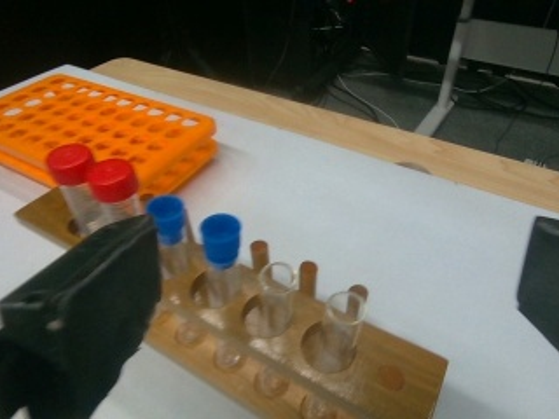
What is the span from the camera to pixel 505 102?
5.515 feet

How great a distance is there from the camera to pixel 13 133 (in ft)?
1.217

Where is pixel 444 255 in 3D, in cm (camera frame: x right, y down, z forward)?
(13.0, 3.6, 29.1)

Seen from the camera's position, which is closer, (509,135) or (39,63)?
(39,63)

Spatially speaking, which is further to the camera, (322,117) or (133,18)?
(133,18)

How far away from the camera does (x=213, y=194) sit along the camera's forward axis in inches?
14.19

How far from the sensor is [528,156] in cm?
138.9

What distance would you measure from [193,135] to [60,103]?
0.547ft

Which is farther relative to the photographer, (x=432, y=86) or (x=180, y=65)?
(x=432, y=86)

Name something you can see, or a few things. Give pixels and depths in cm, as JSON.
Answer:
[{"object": "rack", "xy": [280, 348], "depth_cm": 15.5}]

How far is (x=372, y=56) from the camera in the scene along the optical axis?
6.732ft

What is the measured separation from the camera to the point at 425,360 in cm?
14.7

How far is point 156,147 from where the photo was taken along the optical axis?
0.347 m

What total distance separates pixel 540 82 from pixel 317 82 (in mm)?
1094

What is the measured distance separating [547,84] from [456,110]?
0.535 m

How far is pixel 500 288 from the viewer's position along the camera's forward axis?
26.6cm

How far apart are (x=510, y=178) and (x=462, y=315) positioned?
8.04 inches

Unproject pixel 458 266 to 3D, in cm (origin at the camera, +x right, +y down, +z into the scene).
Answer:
(13.7, 4.4, 28.3)
